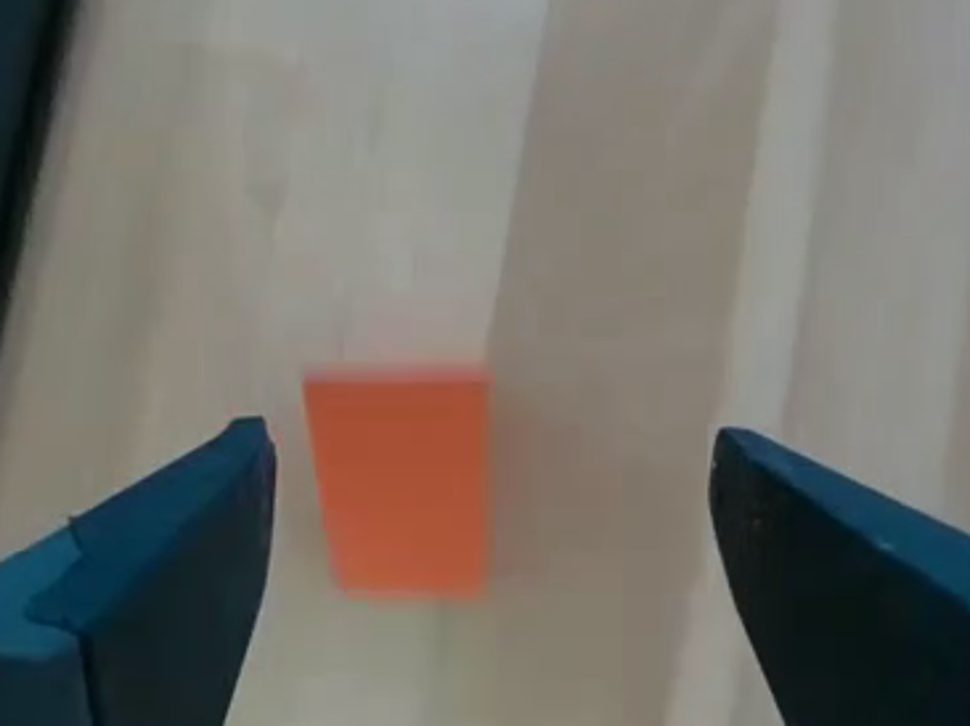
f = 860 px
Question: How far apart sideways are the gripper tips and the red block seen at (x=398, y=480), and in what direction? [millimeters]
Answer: 14 millimeters left.

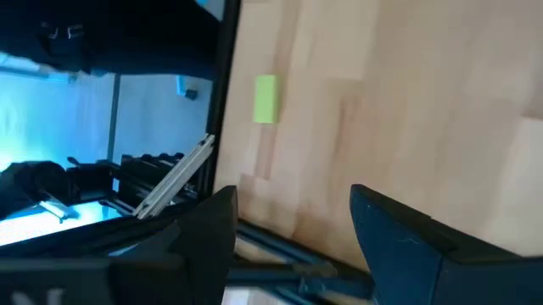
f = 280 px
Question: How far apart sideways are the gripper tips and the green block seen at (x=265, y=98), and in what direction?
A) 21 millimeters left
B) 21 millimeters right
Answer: A

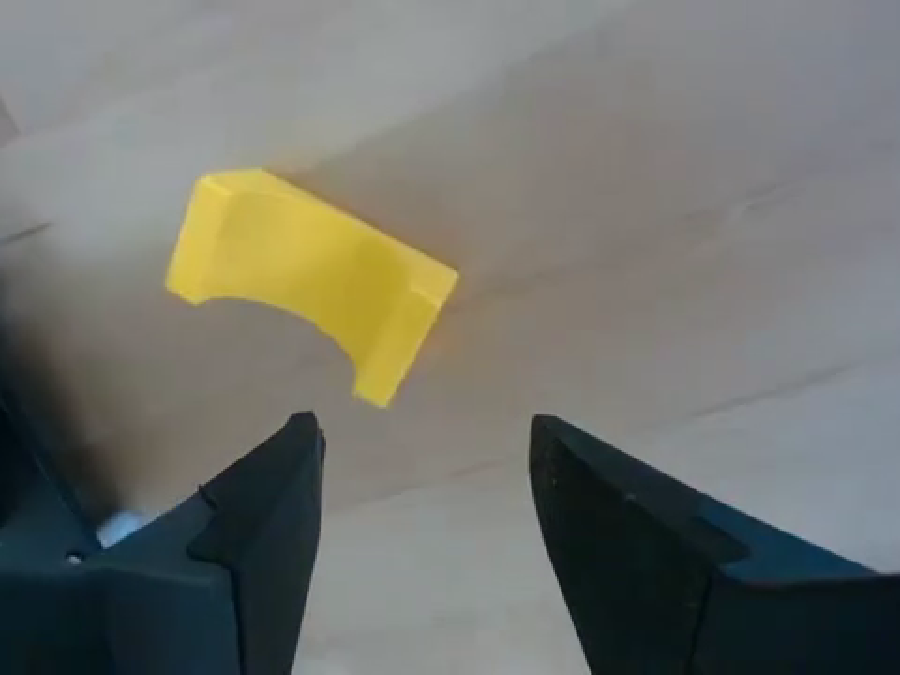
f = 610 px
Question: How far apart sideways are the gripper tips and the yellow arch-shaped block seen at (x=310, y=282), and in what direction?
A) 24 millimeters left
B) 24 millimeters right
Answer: A

